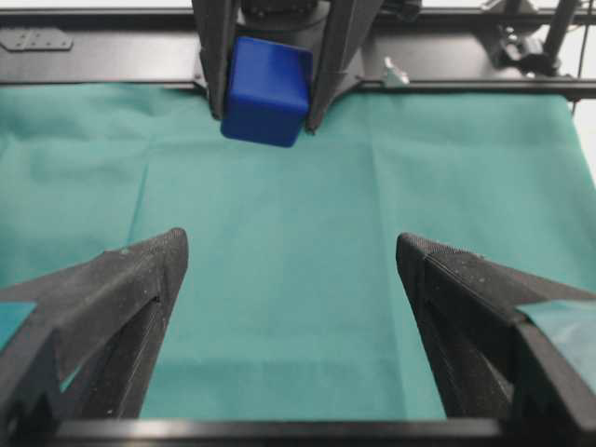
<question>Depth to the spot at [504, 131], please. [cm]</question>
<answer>65.1 cm.</answer>
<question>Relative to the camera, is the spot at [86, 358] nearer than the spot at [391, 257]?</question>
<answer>Yes.</answer>
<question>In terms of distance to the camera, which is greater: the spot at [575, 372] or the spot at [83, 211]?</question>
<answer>The spot at [83, 211].</answer>
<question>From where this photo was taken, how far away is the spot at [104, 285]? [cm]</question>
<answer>11.1 cm.</answer>
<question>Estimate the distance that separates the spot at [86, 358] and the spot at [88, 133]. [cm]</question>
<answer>58.5 cm.</answer>
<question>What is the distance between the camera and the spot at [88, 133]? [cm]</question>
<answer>64.2 cm.</answer>
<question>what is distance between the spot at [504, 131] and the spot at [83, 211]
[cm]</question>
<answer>45.1 cm.</answer>
